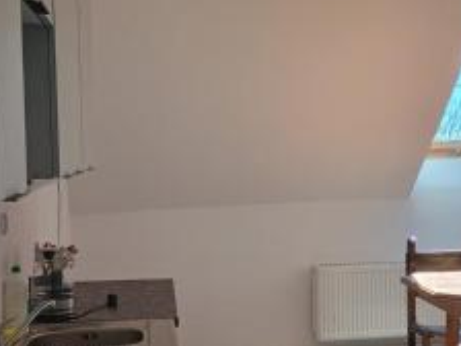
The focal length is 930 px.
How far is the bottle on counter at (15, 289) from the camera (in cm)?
275.8
